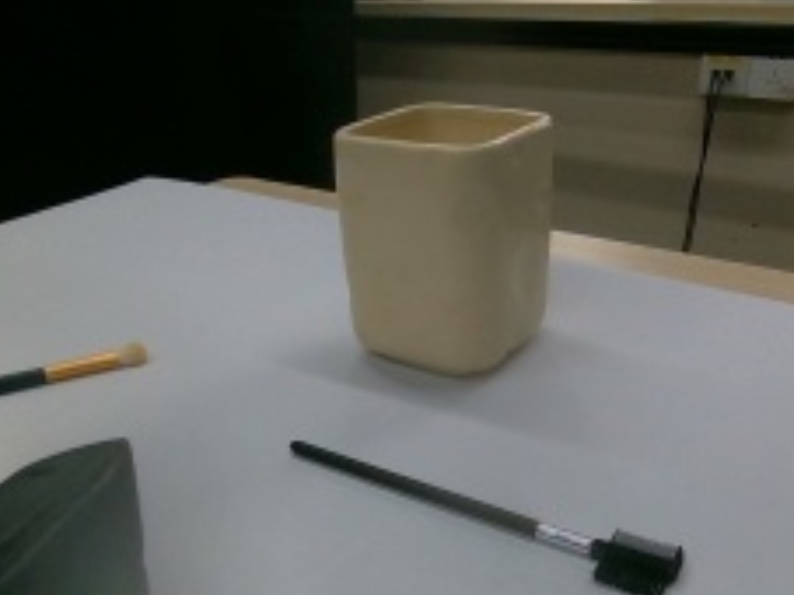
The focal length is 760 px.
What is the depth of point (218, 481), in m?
0.30
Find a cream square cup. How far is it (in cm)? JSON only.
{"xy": [442, 162], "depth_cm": 30.7}
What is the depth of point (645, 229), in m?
1.56
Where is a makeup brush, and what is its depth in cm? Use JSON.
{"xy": [127, 355], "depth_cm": 39.1}
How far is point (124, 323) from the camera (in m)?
0.44
